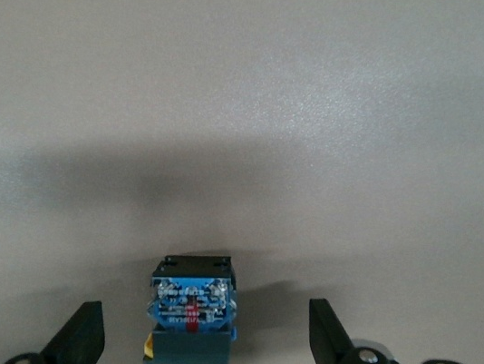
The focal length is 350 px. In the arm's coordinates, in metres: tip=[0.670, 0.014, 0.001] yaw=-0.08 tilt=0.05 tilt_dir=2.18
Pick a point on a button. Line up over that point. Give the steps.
Button: at (192, 308)
Where the gripper would land: (206, 306)
Gap right in the picture ≈ -0.005 m
Gap up in the picture ≈ 0.008 m
Picture right, in the arm's axes = (cos(yaw), sin(yaw)) = (cos(-0.08), sin(-0.08)) = (0.997, -0.080)
Picture up, in the arm's axes = (-sin(yaw), cos(yaw)) = (0.080, 0.997)
Move = gap right × picture right + gap up × picture up = -0.005 × (0.997, -0.080) + 0.008 × (0.080, 0.997) = (-0.004, 0.008) m
New position = tip + move = (0.670, 0.014) + (-0.004, 0.008) = (0.666, 0.022) m
Distance to move = √((-0.004)² + 0.008²) = 0.009 m
Lined up before the move (within 0.02 m)? 0.009 < 0.02, so yes
